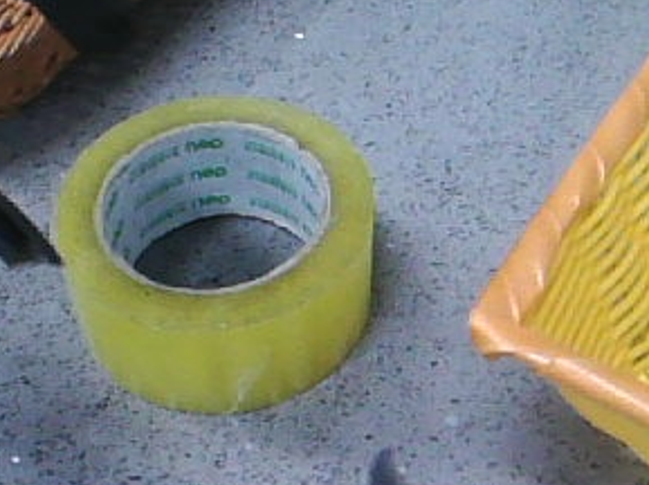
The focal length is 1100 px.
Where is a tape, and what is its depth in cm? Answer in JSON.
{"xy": [243, 346], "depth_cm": 35.3}
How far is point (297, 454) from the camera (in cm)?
36.8
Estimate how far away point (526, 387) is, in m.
0.38
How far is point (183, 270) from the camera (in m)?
0.42
